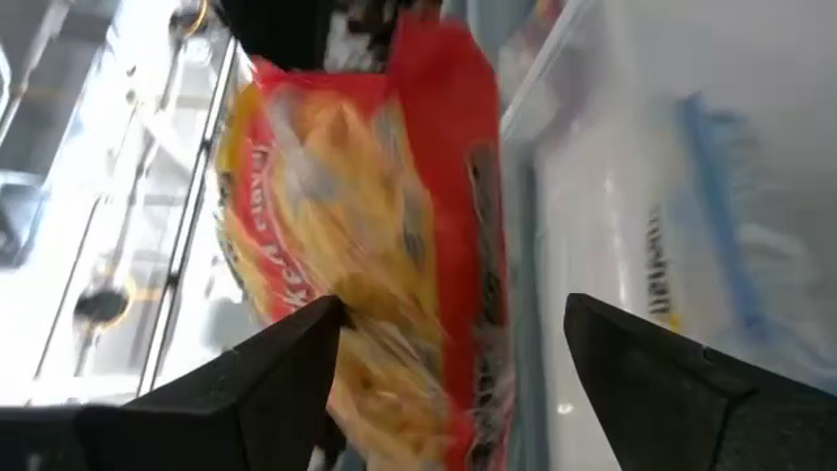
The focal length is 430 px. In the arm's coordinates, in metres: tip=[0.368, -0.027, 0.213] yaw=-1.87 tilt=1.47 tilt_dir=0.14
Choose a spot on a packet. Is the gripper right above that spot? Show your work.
Packet: pixel (358, 224)
Spot straight below the gripper: (460, 313)
Error right in the picture ≈ 0.015 m (measured parallel to the ground, though from here the point appears left of the landing spot)
Error up in the picture ≈ 0.011 m
Picture right, in the arm's axes = (cos(yaw), sin(yaw)) = (cos(-1.87), sin(-1.87)) = (-0.295, -0.956)
Picture up, in the arm's axes = (-sin(yaw), cos(yaw)) = (0.956, -0.295)
Move = error right × picture right + error up × picture up = 0.015 × (-0.295, -0.956) + 0.011 × (0.956, -0.295) = (0.006, -0.018) m
Goal = tip + move = (0.368, -0.027) + (0.006, -0.018) = (0.374, -0.045) m
Distance to move = √(0.006² + (-0.018)²) = 0.019 m
Lined up (within 0.02 m)? 0.019 < 0.02, so yes
